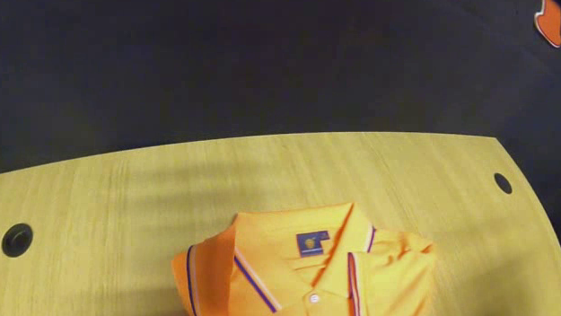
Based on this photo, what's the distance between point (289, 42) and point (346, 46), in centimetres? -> It comes to 7.4 cm.
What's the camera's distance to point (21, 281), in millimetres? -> The depth is 211 mm.
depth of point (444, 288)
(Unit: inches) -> Somewhere near 11.7 in.
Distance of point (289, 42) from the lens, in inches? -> It's about 12.4 in away.
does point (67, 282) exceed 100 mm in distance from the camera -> yes
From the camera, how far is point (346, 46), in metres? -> 0.331 m from the camera.
